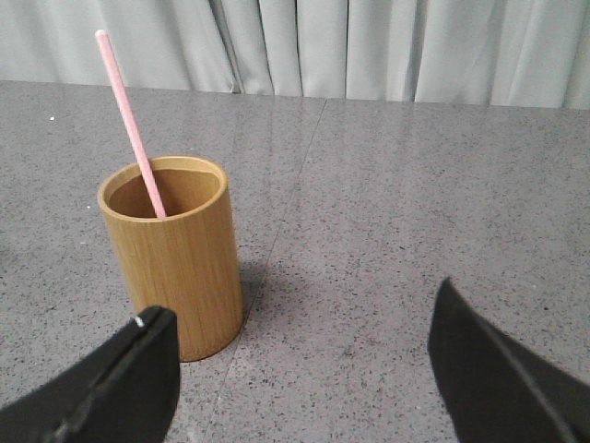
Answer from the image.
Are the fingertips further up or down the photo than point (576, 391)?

up

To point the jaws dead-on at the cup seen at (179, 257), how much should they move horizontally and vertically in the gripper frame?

74mm left / 56mm down

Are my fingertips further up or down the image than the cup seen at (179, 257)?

down

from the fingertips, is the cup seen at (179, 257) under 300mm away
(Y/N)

Y

